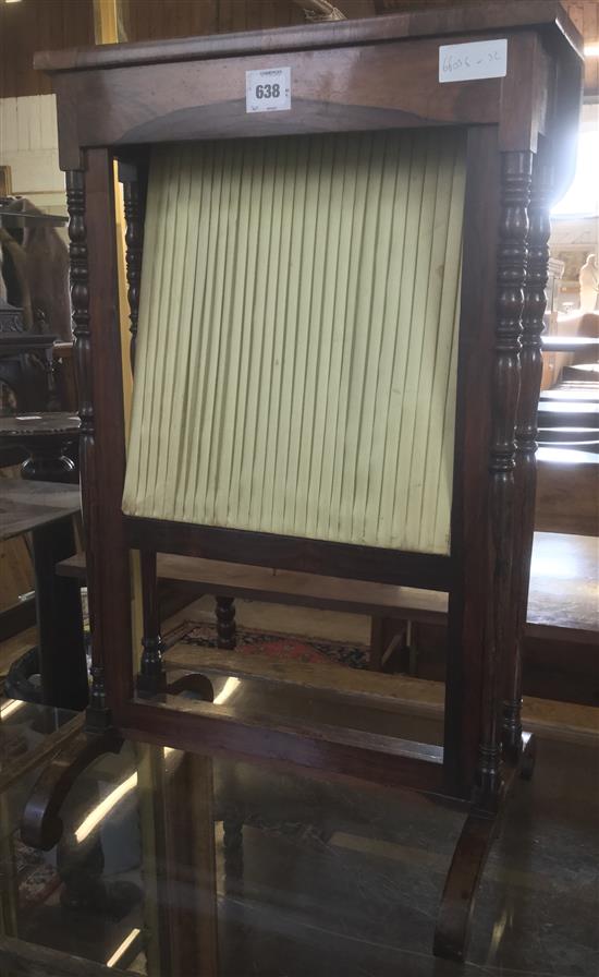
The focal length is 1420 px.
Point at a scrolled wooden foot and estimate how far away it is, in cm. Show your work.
Pixel: (463, 887)
Edge pixels: (445, 957), (481, 815)
Size in the image = sqrt((481 - 445)^2 + (957 - 815)^2) = 146 px
Actual size: about 14.7 cm
Depth = focal length * actual size / size in the image = 1420 * 14.7 / 146 = 143.0 cm
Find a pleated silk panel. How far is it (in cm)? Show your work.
Pixel: (300, 336)
Edge pixels: (283, 532), (319, 136)
Size in the image = sqrt((319 - 283)^2 + (532 - 136)^2) = 398 px
Actual size: about 41.4 cm
Depth = focal length * actual size / size in the image = 1420 * 41.4 / 398 = 147.7 cm
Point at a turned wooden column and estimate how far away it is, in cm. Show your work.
Pixel: (503, 457)
Edge pixels: (490, 801), (516, 152)
Size in the image = sqrt((516 - 490)^2 + (801 - 152)^2) = 650 px
Actual size: about 63.7 cm
Depth = focal length * actual size / size in the image = 1420 * 63.7 / 650 = 139.2 cm
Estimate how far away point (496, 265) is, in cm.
136.5
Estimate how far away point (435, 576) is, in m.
1.458
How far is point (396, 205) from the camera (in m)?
1.428
